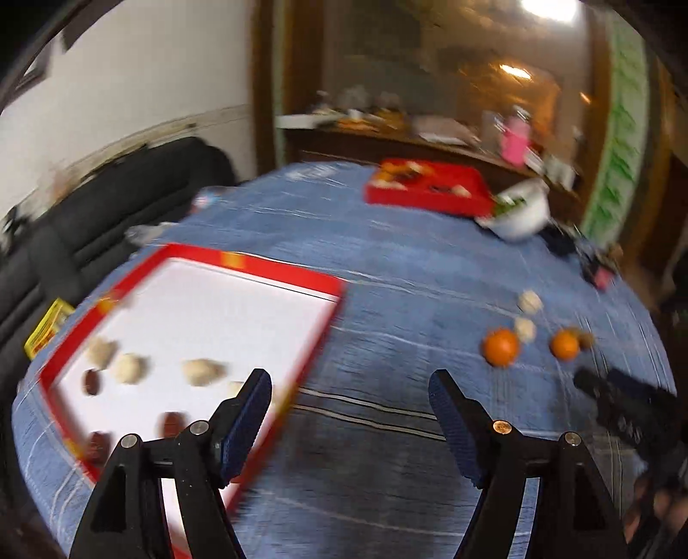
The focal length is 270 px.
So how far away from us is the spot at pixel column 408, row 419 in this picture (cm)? Approximately 17.5 centimetres.
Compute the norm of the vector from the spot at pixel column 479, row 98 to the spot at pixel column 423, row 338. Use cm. Approximately 93.3 centimetres.
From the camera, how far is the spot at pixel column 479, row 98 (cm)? Approximately 62.0 centimetres.
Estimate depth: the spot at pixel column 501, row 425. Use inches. Approximately 2.7 inches.
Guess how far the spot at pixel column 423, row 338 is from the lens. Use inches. Approximately 9.1 inches.
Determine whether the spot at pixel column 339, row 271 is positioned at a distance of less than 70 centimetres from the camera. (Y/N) Y.
